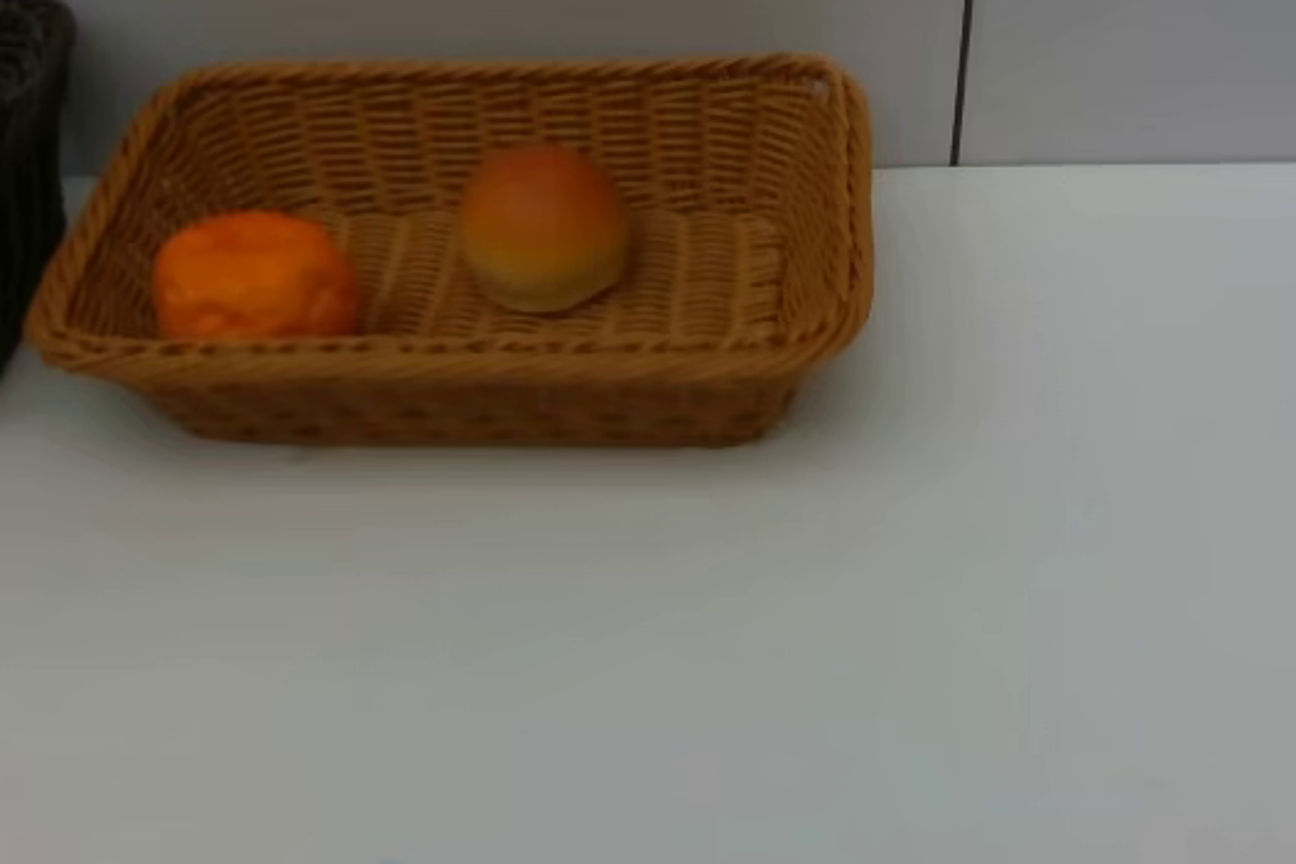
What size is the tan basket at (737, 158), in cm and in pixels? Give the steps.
Physical size ~ 28.8 cm
Opposite edges: (62, 250), (870, 250)
Size in pixels = 870 - 62 = 808 px
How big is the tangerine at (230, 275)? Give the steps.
Physical size ~ 6.8 cm
Opposite edges: (152, 278), (351, 271)
Size in pixels = sqrt((351 - 152)**2 + (278 - 271)**2) = 199 px
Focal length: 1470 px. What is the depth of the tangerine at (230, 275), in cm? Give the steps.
Depth = focal length * physical size / size in pixels = 1470 * 6.8 / 199 = 50.2 cm
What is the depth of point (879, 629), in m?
0.479
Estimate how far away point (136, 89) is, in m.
0.652
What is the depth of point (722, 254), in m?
0.609
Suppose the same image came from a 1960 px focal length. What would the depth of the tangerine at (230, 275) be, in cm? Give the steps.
Depth = focal length * physical size / size in pixels = 1960 * 6.8 / 199 = 67.0 cm
